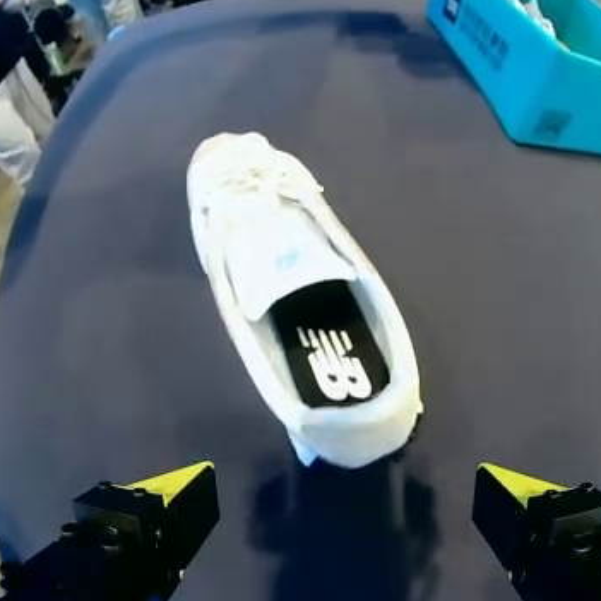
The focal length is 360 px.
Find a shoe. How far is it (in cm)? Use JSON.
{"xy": [291, 285], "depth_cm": 17.1}
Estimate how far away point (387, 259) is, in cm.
29.1
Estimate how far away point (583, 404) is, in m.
0.26
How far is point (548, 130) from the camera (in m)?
0.31
